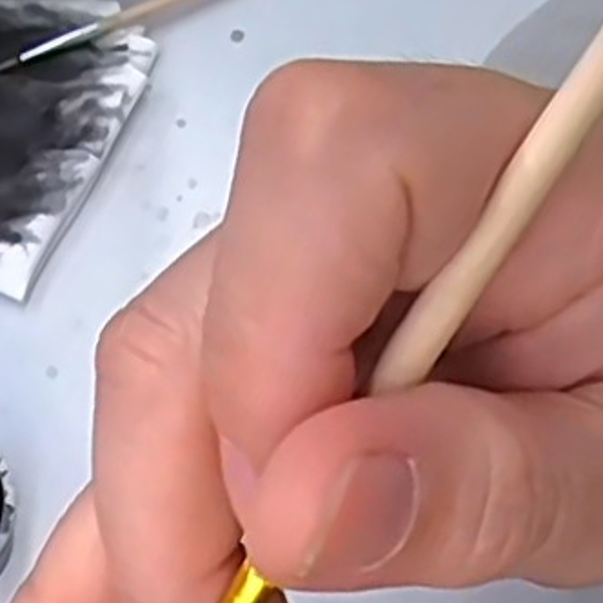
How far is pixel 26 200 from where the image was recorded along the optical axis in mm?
283

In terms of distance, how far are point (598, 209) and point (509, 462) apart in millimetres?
28

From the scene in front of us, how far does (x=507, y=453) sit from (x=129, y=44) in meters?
0.234

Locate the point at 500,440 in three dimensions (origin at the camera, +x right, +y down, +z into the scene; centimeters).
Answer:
(1.9, 1.3, 10.5)

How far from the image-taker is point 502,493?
0.340 ft

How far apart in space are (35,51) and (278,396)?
0.750 feet

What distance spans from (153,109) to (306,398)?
0.223m

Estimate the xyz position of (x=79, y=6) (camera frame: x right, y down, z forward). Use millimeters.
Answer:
(-66, -88, 309)

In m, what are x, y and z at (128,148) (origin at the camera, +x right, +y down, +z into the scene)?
(-0.050, -0.044, 0.303)

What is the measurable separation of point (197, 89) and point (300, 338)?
0.746 ft

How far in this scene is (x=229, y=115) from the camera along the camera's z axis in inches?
12.23

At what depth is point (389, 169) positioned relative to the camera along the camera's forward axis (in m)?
0.093

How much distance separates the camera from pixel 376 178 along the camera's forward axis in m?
0.093

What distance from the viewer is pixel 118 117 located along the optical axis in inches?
11.60

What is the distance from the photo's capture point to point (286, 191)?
3.73 inches

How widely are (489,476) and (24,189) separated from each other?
208 mm

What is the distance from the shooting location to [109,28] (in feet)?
1.014

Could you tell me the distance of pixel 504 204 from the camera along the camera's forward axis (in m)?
0.102
